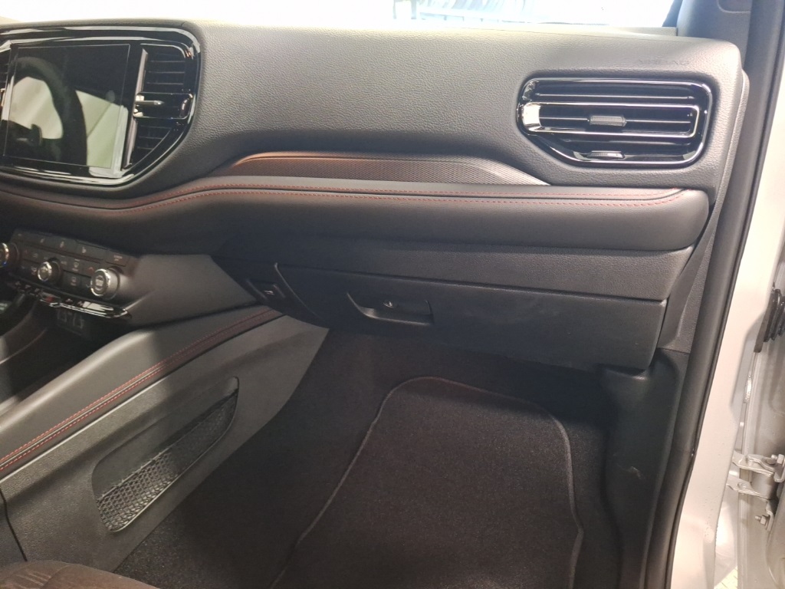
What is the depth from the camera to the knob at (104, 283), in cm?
56.2
